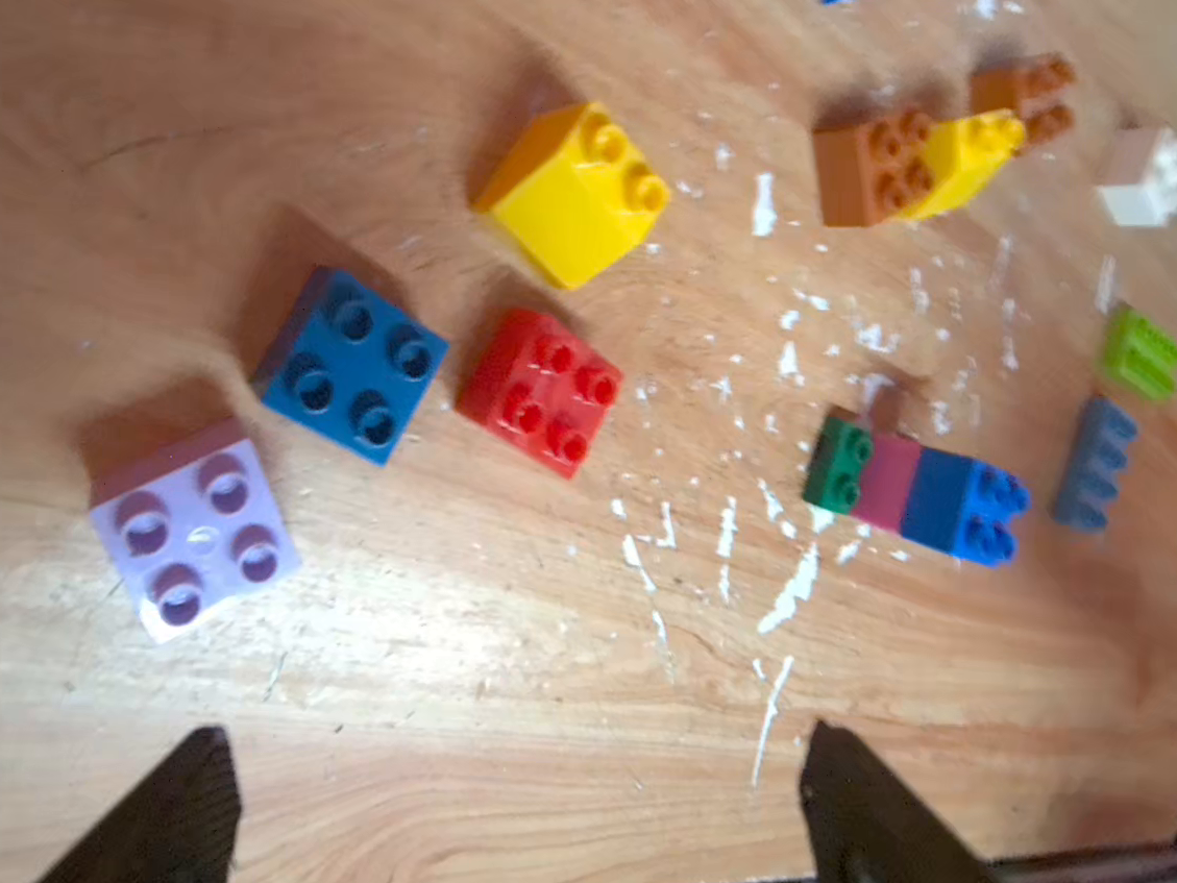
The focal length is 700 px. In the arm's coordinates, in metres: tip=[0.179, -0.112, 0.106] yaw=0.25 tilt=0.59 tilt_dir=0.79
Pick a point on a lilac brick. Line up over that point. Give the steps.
Lilac brick: pixel (195, 534)
Spot straight below the gripper: (326, 516)
Offset right in the image ≈ -0.031 m
Offset up in the image ≈ 0.010 m (measured in the arm's xy plane; from this camera angle, the point appears below the landing spot)
Image right, in the arm's axes = (cos(yaw), sin(yaw)) = (cos(0.25), sin(0.25)) = (0.969, 0.247)
Image up, in the arm's axes = (-sin(yaw), cos(yaw)) = (-0.247, 0.969)
Move = offset right × image right + offset up × image up = -0.031 × (0.969, 0.247) + 0.010 × (-0.247, 0.969) = (-0.033, 0.002) m
Target = tip + move = (0.179, -0.112) + (-0.033, 0.002) = (0.146, -0.110) m
Length of the move = √((-0.033)² + 0.002²) = 0.033 m
Lined up before moving (within 0.02 m)? 0.033 ≥ 0.02, so no
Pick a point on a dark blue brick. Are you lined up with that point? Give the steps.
Dark blue brick: pixel (353, 366)
Spot straight below the gripper: (326, 516)
Offset right in the image ≈ 0.003 m
Offset up in the image ≈ 0.039 m
Image right, in the arm's axes = (cos(yaw), sin(yaw)) = (cos(0.25), sin(0.25)) = (0.969, 0.247)
Image up, in the arm's axes = (-sin(yaw), cos(yaw)) = (-0.247, 0.969)
Move = offset right × image right + offset up × image up = 0.003 × (0.969, 0.247) + 0.039 × (-0.247, 0.969) = (-0.007, 0.039) m
Target = tip + move = (0.179, -0.112) + (-0.007, 0.039) = (0.172, -0.073) m
Length of the move = √((-0.007)² + 0.039²) = 0.040 m
Lined up (within 0.02 m)? 0.040 ≥ 0.02, so no
